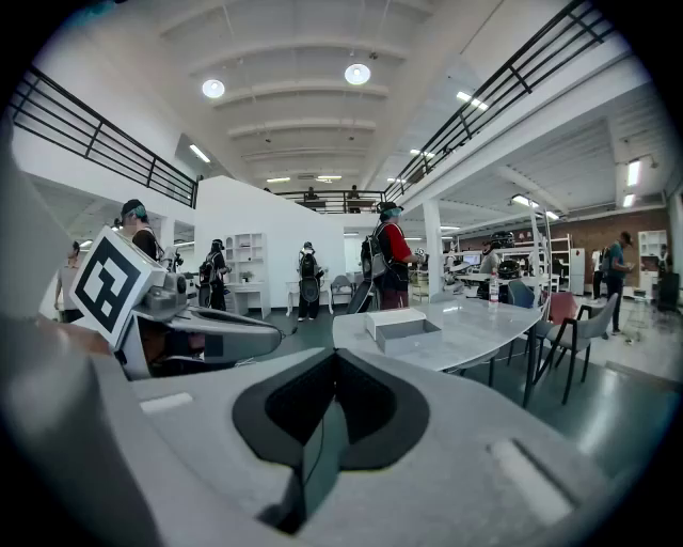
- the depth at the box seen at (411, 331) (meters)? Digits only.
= 0.661
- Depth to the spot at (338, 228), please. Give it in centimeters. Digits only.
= 385.1
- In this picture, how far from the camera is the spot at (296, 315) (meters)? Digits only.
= 3.328
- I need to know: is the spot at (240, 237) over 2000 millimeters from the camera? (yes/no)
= yes
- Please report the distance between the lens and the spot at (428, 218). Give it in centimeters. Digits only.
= 313.1
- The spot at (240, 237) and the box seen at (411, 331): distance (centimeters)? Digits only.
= 393.2
